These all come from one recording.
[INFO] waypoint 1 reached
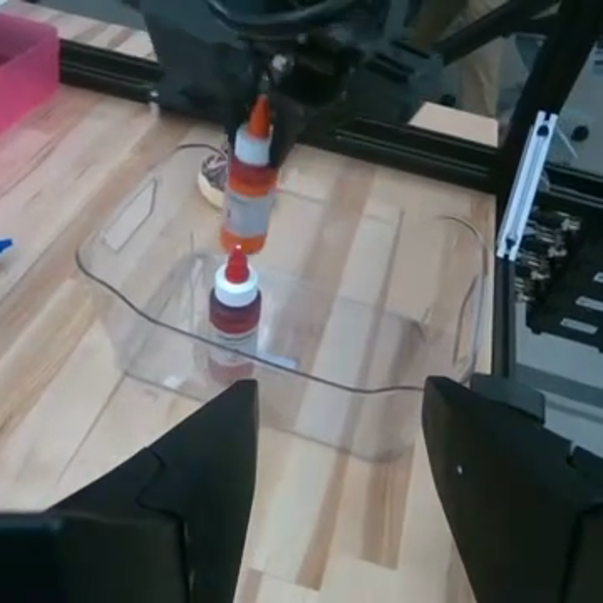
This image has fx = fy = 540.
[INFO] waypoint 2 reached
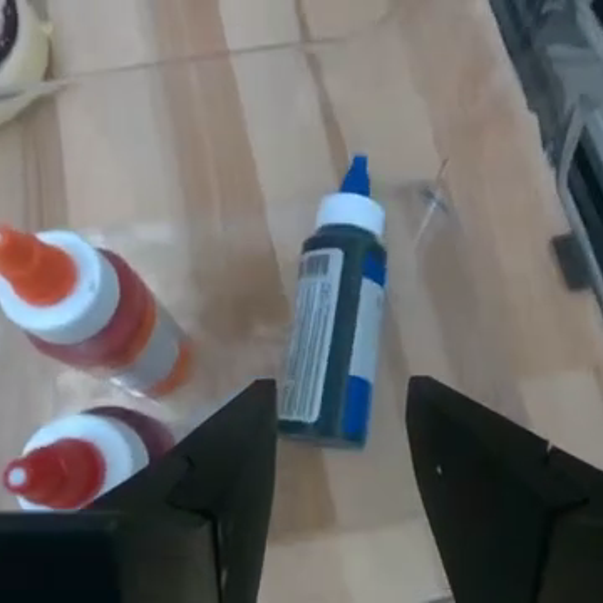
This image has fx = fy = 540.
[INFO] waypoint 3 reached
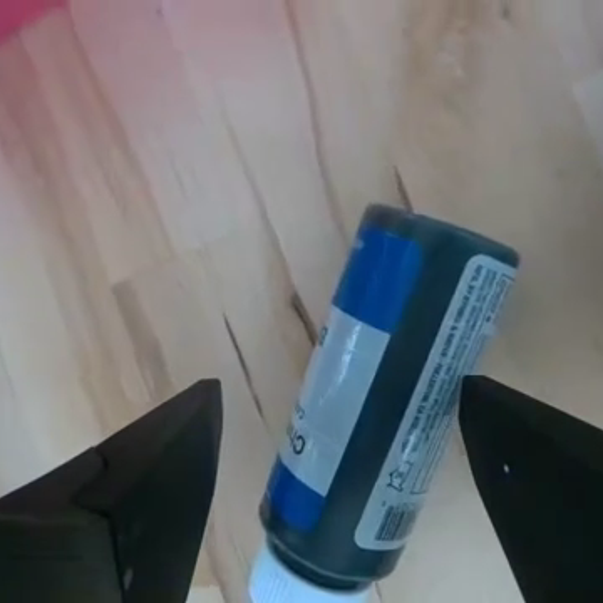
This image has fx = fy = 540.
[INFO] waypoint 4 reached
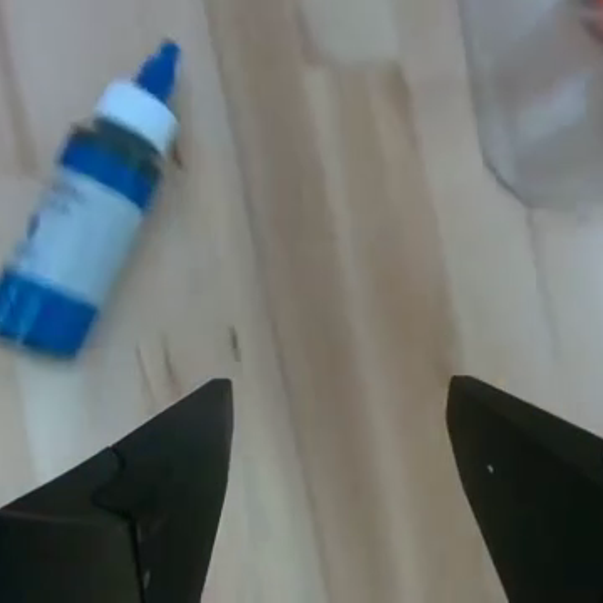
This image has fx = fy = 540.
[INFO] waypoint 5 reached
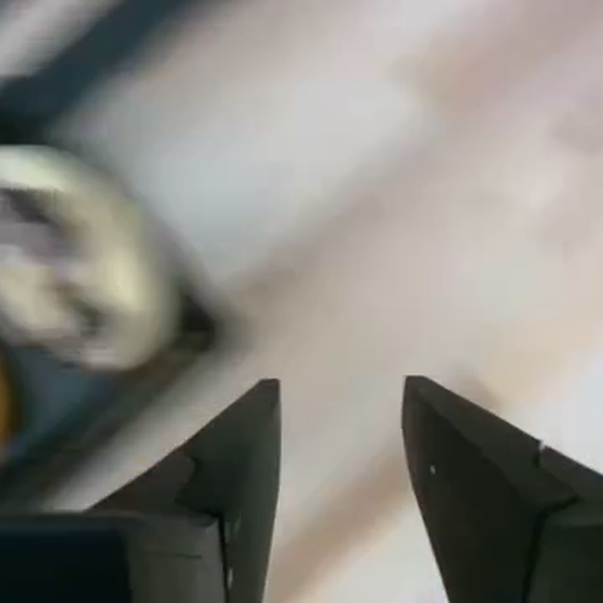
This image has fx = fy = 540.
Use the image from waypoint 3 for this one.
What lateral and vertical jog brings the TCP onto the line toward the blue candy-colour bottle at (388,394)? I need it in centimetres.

Right: 0.7 cm and up: 0.4 cm.

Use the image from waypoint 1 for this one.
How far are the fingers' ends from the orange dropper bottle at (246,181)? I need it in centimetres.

26.7 cm.

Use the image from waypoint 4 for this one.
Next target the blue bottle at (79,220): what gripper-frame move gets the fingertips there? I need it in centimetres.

Left: 8.0 cm, up: 2.2 cm and forward: 7.6 cm.

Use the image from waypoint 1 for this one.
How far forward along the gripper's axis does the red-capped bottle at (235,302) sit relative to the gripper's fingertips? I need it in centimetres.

22.8 cm.

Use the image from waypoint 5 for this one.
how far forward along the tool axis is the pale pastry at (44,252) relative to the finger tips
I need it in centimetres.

6.3 cm.

